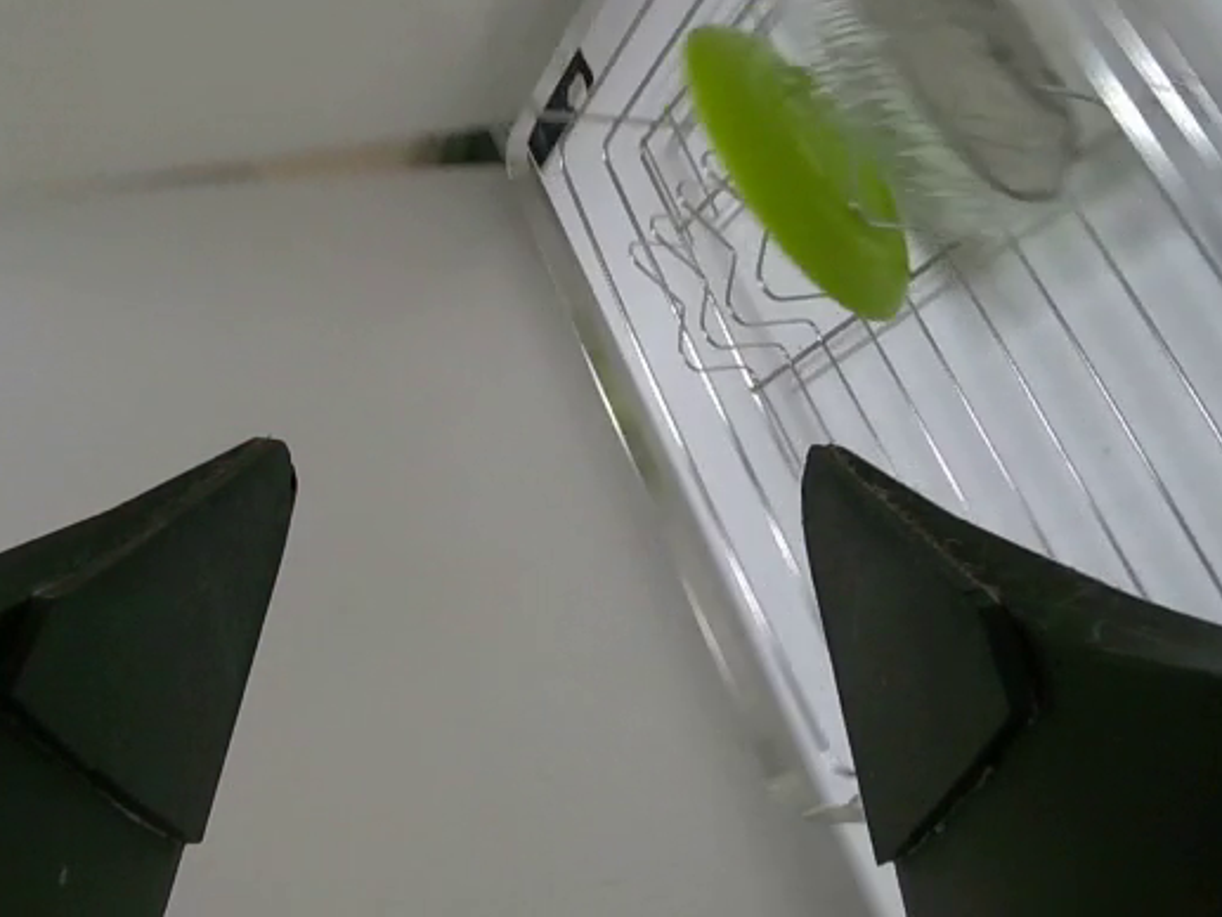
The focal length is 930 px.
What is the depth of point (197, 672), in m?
0.115
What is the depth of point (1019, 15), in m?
0.385
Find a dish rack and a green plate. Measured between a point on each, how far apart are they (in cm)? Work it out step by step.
Dish rack: pixel (1109, 384), depth ≈ 38.6 cm
Green plate: pixel (807, 171), depth ≈ 35.1 cm
Gap across the image ≈ 15.9 cm
Depth gap = 38.6 - 35.1 = 3.5 cm
Straight-line distance = sqrt(gap across the image^2 + depth gap^2) = sqrt(15.9^2 + 3.5^2) = 16.3 cm
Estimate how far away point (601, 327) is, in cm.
71.1
